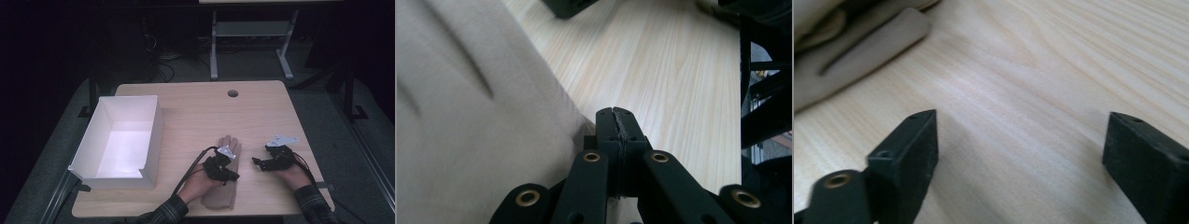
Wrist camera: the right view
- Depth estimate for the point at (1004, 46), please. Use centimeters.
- 13.5 cm
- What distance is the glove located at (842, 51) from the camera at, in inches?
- 5.0 in
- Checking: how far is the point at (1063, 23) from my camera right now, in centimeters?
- 14.3 cm
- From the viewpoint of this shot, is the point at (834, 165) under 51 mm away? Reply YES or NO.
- NO
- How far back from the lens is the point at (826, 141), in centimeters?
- 11.2 cm
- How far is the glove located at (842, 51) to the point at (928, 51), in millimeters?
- 43 mm
